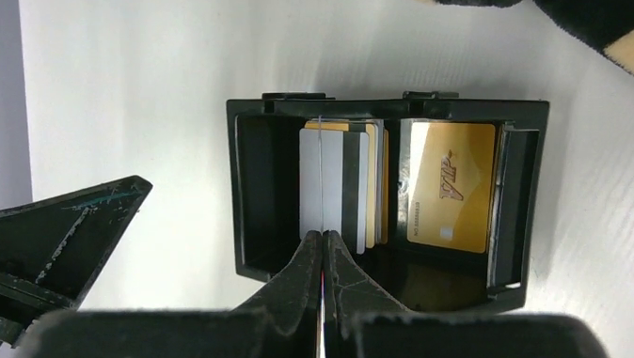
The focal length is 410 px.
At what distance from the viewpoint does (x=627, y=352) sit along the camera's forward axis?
23.4cm

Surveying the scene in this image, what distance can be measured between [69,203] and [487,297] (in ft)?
0.798

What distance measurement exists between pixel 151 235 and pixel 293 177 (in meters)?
0.225

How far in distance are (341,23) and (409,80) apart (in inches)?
2.58

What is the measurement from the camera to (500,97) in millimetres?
247

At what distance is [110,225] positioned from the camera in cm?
24.1

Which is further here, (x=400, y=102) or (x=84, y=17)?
(x=84, y=17)

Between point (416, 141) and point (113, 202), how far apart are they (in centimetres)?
19.6

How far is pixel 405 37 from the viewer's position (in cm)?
27.0

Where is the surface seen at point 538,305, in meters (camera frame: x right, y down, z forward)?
(0.144, 0.082, 0.256)

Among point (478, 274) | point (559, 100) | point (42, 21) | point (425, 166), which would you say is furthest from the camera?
point (42, 21)

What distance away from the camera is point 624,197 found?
0.730ft

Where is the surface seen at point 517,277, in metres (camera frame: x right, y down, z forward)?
(0.116, 0.057, 0.230)

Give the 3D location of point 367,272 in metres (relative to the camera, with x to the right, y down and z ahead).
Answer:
(0.033, 0.061, 0.264)

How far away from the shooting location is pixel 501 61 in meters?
0.243

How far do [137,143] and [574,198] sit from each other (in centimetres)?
39.9

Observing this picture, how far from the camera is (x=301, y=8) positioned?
1.006 ft

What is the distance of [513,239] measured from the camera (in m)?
0.225

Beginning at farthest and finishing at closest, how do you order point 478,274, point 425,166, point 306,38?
1. point 306,38
2. point 425,166
3. point 478,274

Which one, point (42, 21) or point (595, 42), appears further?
point (42, 21)

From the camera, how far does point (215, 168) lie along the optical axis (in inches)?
15.05

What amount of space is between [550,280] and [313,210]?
0.163 metres

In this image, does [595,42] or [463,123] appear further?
[463,123]
